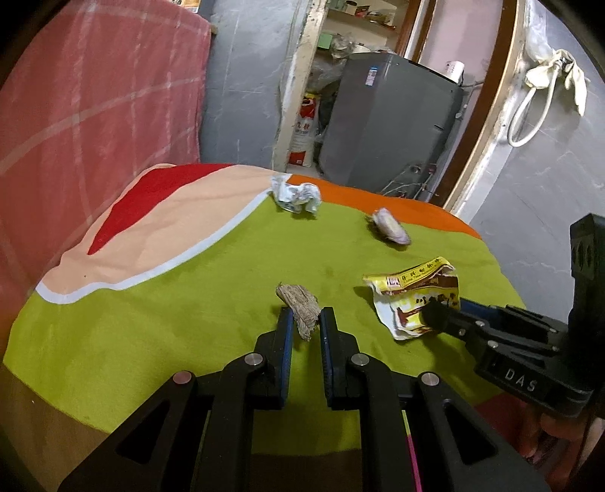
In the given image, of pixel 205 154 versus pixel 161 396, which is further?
pixel 205 154

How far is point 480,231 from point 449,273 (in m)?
0.905

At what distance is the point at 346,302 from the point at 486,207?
0.962 meters

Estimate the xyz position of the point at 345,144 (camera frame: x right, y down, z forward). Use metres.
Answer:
(0.214, -0.573, 1.088)

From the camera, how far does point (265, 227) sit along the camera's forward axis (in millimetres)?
193

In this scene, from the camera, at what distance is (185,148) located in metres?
0.386

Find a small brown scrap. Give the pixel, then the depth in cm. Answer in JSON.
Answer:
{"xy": [299, 305], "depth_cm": 12.1}

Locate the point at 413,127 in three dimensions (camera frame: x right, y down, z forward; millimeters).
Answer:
(524, -607, 896)

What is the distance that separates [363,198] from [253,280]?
18.0 cm

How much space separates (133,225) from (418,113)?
116.2cm

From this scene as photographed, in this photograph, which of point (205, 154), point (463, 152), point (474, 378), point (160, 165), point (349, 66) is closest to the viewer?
point (474, 378)

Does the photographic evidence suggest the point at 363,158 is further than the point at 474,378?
Yes

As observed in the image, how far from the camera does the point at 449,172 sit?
79.5 cm

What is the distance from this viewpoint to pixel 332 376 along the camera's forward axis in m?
0.072

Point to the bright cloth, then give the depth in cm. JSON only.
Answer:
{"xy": [170, 303], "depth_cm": 11.7}

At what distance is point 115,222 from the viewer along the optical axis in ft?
0.483

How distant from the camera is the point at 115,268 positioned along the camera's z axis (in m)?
0.116

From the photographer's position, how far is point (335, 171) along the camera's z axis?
1205 millimetres

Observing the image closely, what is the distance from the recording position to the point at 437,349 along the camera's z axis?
14.3cm
